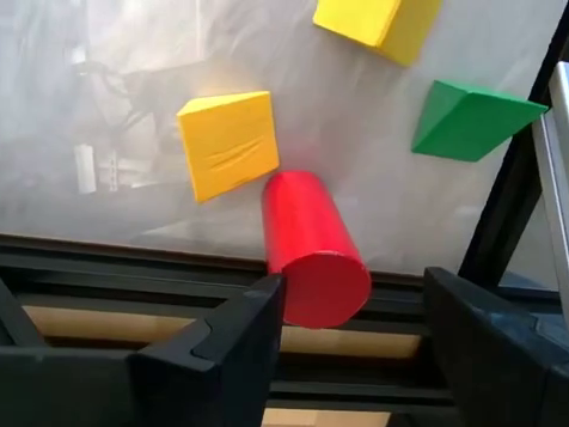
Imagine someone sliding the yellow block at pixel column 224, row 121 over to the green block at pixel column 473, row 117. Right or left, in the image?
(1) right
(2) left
(1)
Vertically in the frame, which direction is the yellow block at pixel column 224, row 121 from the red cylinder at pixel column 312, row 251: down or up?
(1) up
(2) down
(1)
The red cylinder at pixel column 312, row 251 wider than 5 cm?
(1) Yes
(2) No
(2)
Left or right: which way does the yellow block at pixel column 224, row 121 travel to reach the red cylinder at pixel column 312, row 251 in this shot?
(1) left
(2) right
(2)
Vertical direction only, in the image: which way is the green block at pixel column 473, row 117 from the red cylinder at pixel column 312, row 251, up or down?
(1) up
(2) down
(1)
